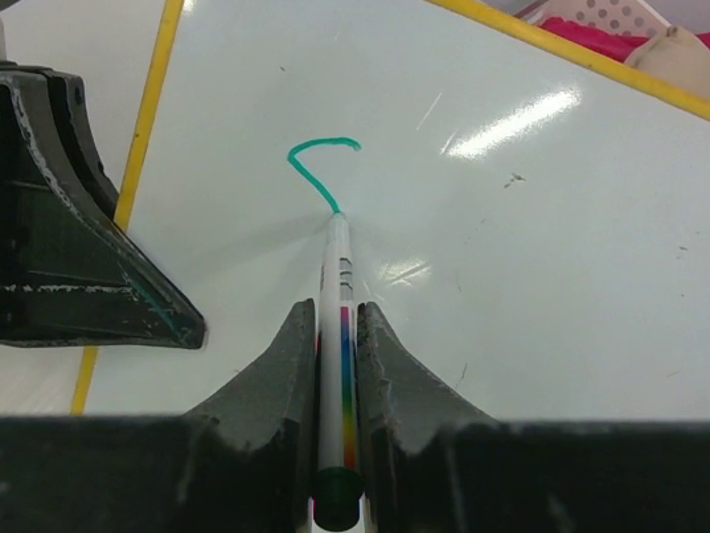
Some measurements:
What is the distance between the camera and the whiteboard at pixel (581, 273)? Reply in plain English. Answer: Maybe 206 mm.
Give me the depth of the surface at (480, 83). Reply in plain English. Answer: Maybe 183 mm.
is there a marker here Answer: Yep
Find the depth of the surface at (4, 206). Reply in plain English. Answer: Its depth is about 196 mm.
